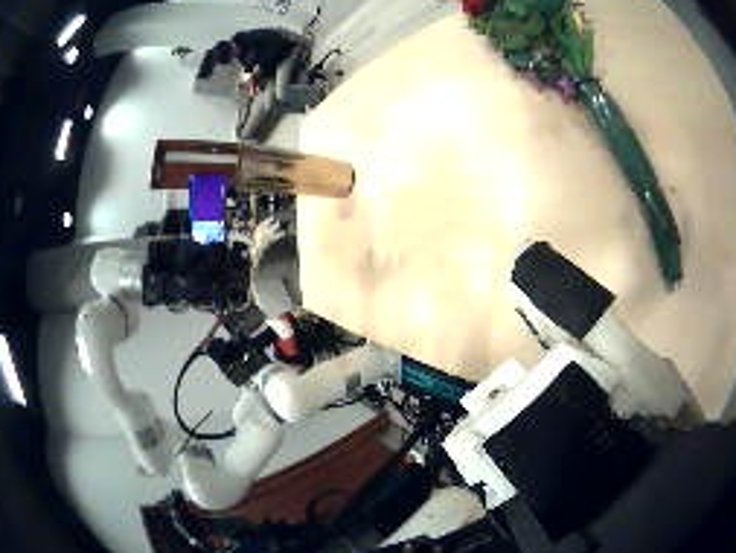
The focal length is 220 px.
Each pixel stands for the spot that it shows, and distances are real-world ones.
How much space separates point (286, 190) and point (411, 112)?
0.34 metres

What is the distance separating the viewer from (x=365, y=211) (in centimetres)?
55.9

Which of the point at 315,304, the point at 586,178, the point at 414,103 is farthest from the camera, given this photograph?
the point at 315,304

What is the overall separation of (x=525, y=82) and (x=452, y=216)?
0.919 feet

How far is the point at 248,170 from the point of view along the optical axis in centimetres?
42.7

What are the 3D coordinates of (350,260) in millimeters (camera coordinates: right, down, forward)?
(-50, -45, 633)

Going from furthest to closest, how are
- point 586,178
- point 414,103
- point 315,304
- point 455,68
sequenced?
point 315,304 > point 414,103 > point 455,68 > point 586,178

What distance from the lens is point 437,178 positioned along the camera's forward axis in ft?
1.29

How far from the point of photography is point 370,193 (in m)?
0.54

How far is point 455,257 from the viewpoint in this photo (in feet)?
1.28

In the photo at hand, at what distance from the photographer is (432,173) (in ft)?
1.31

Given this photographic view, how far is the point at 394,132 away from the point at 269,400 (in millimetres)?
694

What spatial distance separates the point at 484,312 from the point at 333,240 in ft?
1.60

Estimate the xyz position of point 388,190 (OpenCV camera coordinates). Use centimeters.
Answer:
(4.5, -19.8, 49.0)

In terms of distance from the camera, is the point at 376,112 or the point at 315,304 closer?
the point at 376,112

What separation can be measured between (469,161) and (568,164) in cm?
16.8

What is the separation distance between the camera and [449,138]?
35.6cm

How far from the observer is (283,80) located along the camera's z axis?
1520mm

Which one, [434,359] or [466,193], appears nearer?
[466,193]

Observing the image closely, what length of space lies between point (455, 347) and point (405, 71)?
2.099 feet

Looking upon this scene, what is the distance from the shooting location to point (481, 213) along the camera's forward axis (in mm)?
340

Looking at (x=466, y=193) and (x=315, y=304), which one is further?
(x=315, y=304)

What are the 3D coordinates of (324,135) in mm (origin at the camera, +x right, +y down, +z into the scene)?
(-158, -476, 669)
